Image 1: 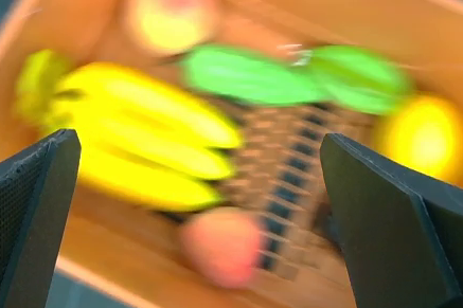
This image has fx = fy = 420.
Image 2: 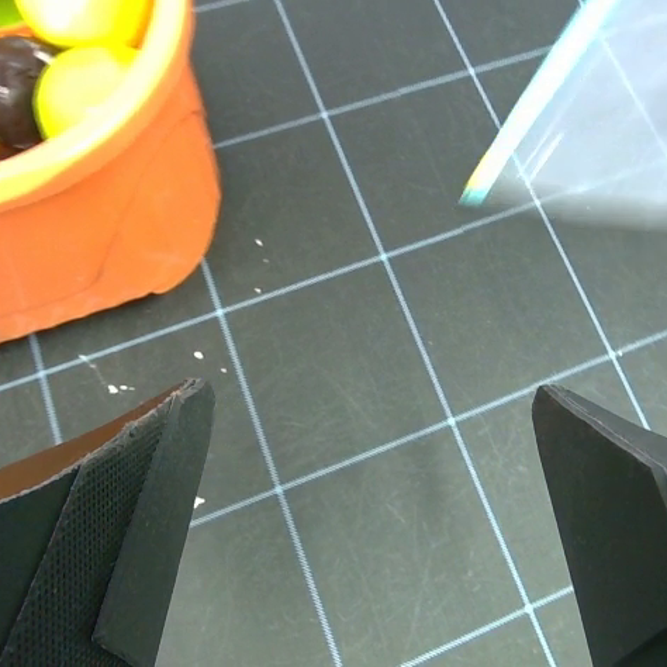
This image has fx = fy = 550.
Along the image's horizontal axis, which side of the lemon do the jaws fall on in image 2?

right

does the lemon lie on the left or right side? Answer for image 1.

right

